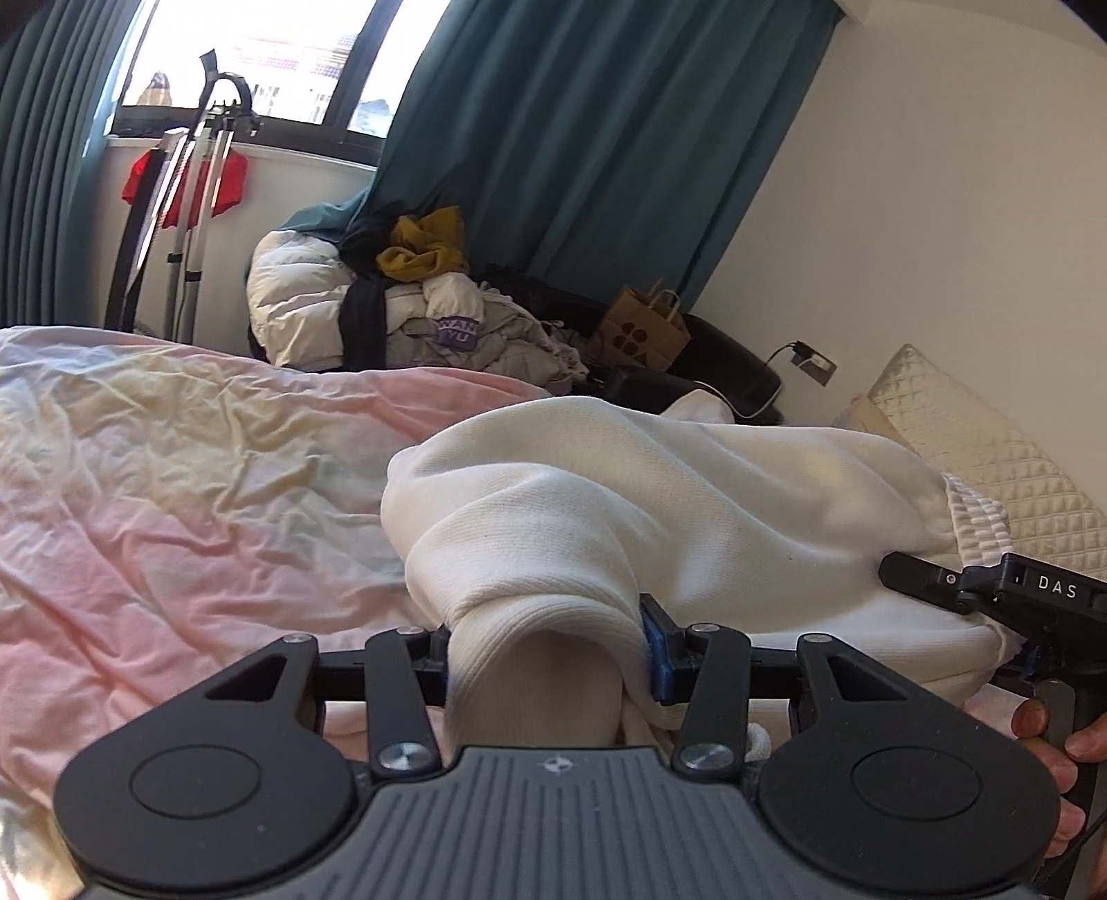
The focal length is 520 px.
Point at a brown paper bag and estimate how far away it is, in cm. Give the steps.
Pixel: (643, 329)
Edge pixels: (609, 308), (678, 354)
Size in pixels = √((678 - 609)² + (354 - 308)²) = 83 px
Actual size ≈ 30.1 cm
Depth = focal length · actual size / size in pixels = 520 · 30.1 / 83 = 188.6 cm
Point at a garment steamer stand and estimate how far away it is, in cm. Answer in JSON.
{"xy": [213, 126], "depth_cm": 86.9}
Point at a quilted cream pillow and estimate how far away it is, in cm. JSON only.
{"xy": [935, 417], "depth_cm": 121.7}
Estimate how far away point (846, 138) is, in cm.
149.4
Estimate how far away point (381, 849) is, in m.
0.044
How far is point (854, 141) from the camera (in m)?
1.468
